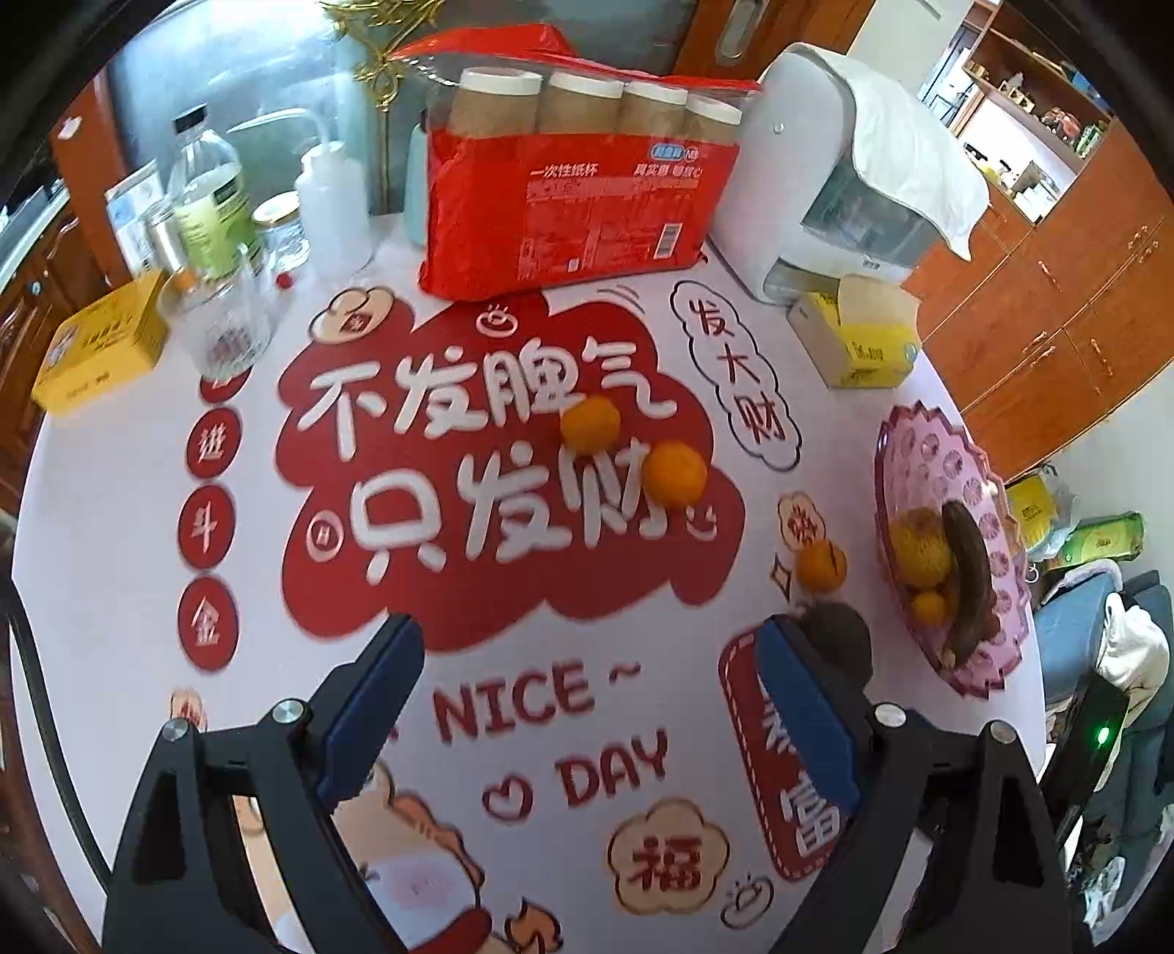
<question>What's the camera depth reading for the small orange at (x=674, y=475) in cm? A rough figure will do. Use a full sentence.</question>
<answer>The distance between the camera and the small orange at (x=674, y=475) comes out to 29 centimeters.</answer>
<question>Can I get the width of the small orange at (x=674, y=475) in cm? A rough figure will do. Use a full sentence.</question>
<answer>Measured across, the small orange at (x=674, y=475) comes to 4 centimeters.</answer>
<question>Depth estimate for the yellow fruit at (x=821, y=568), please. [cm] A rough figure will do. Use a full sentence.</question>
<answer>Measured from the camera, the yellow fruit at (x=821, y=568) is 29 centimeters away.</answer>
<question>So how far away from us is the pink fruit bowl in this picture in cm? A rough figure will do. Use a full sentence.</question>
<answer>From the viewpoint of this photo, the pink fruit bowl is 36 centimeters away.</answer>
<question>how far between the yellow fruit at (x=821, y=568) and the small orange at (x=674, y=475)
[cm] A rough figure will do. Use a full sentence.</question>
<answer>The real-world distance between the yellow fruit at (x=821, y=568) and the small orange at (x=674, y=475) is approximately 13 centimeters.</answer>
